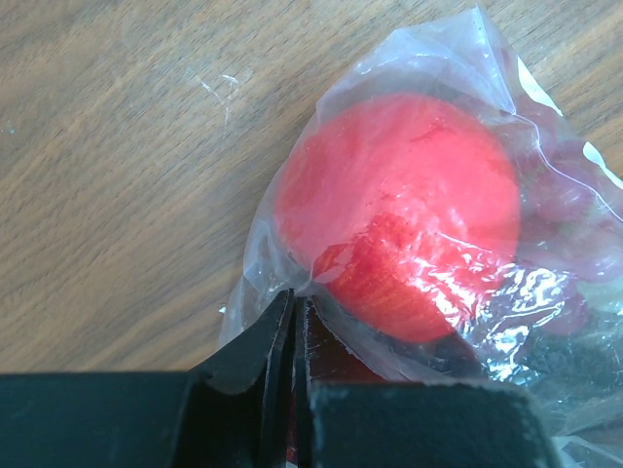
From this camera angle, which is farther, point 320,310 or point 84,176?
point 84,176

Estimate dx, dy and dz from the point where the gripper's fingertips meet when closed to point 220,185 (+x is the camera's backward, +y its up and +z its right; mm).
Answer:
(-17, 47, -34)

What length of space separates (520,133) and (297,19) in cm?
9.5

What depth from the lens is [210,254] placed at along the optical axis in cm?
17.8

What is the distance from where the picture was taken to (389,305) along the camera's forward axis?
11.0 cm

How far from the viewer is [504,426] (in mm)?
33

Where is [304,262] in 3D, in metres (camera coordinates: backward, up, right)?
(-0.114, -0.008, -0.004)

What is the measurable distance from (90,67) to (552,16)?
17.6 centimetres

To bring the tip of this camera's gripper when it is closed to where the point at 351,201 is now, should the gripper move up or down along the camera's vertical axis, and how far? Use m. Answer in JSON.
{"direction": "up", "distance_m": 0.034}

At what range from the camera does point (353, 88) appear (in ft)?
0.481

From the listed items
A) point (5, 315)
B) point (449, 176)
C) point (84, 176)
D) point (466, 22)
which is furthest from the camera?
point (5, 315)

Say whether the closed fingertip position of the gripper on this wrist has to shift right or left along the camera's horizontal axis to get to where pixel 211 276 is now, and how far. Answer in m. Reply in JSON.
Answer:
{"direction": "left", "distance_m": 0.043}

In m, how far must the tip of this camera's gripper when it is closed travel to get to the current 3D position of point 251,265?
0.039

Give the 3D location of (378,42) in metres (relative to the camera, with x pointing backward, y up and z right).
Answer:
(-0.142, 0.073, 0.023)

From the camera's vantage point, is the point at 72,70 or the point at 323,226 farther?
the point at 72,70

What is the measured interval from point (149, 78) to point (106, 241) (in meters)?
0.077

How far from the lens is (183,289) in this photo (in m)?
0.186

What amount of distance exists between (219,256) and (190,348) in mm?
59

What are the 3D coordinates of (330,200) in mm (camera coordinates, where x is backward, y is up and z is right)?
(-107, 10, 4)

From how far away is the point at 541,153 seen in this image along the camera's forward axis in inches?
5.87

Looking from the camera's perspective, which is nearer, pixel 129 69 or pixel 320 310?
pixel 320 310

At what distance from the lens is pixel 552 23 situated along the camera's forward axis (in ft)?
0.459

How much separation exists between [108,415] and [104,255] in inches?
6.56

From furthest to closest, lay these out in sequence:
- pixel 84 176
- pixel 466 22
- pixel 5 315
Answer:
pixel 5 315 > pixel 84 176 > pixel 466 22

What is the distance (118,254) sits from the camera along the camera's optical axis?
0.178 meters

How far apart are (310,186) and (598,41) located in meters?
0.128

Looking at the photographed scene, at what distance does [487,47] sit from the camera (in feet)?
0.459
